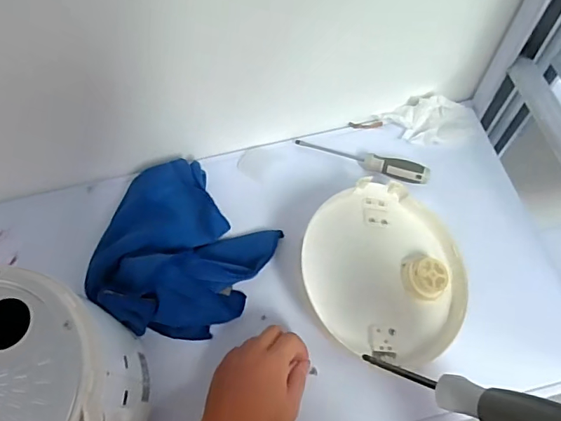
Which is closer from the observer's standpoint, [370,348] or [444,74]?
[370,348]

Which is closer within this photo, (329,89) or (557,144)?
(557,144)

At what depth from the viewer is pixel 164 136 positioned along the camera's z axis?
66.0 centimetres

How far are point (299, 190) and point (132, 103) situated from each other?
25.8 centimetres

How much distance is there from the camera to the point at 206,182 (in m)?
0.62

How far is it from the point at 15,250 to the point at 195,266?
0.27 meters

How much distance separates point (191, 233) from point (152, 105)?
0.650 feet

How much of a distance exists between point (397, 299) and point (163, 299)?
268 mm

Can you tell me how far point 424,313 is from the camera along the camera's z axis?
537 mm

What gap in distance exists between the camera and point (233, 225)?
23.51 inches

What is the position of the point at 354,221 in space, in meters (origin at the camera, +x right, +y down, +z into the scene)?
(0.088, 0.013, 0.550)

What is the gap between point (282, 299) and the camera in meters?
0.57

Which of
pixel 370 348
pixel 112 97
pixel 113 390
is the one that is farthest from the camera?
pixel 112 97

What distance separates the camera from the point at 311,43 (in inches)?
25.39

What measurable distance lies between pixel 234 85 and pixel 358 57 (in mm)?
179

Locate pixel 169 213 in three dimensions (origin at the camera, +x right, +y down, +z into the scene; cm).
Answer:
(-13.7, 0.4, 57.1)

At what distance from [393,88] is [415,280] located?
0.29m

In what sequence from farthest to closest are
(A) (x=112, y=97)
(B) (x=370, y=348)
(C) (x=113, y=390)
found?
(A) (x=112, y=97) > (B) (x=370, y=348) > (C) (x=113, y=390)

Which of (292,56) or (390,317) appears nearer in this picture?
(390,317)

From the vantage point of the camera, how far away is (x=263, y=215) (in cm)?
61.3

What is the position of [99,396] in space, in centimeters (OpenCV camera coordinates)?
(-14.2, 14.6, 36.3)

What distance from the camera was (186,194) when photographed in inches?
23.12

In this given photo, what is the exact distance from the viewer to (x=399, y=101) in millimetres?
666
